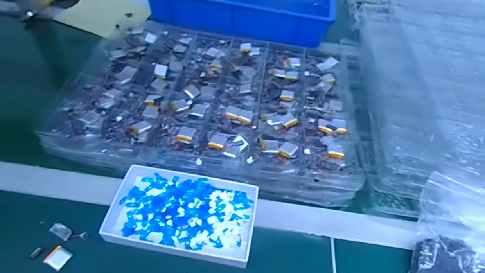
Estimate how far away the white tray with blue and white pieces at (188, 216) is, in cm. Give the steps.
Opposite edges: (111, 200), (253, 227)
True size ≈ 18.4 cm
Size in pixels = √((253 - 111)² + (227 - 200)²) = 145 px
Focal length ≈ 300 px
Distance = focal length × true size / size in pixels = 300 × 18.4 / 145 = 38.1 cm
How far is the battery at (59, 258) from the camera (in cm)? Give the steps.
Opposite edges: (65, 248), (50, 266)
True size ≈ 2.7 cm
Size in pixels = √((65 - 50)² + (266 - 248)²) = 23 px
Distance = focal length × true size / size in pixels = 300 × 2.7 / 23 = 35.2 cm
